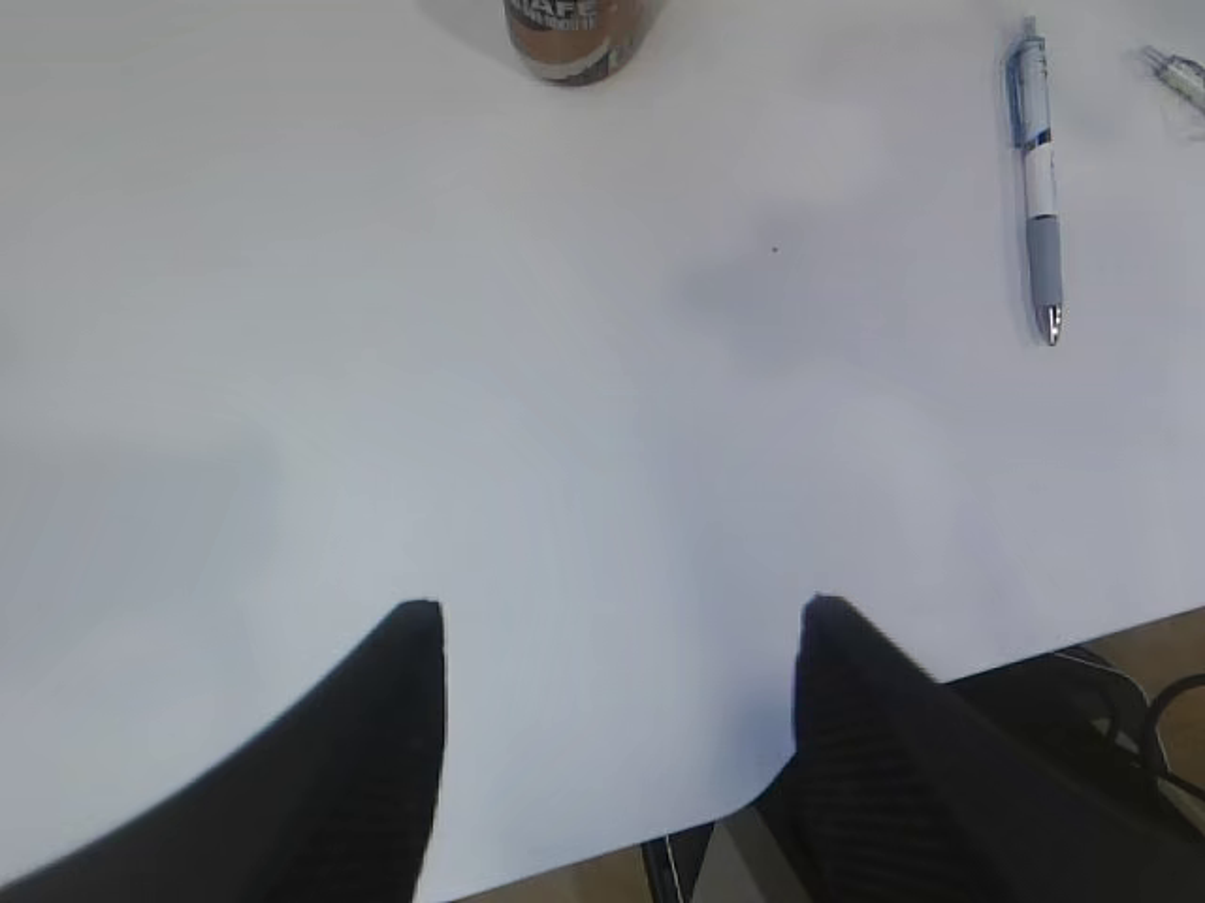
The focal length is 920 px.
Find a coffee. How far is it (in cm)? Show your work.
Pixel: (571, 42)
Edge pixels: (513, 42), (637, 42)
Apparent size = 637 - 513 = 124 px
Actual size: about 5.4 cm
Depth = focal length * actual size / apparent size = 920 * 5.4 / 124 = 40.1 cm
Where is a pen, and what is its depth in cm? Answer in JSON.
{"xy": [1027, 64], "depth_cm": 40.9}
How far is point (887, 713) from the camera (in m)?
0.09
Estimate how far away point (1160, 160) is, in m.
0.41
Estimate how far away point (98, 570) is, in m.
0.38
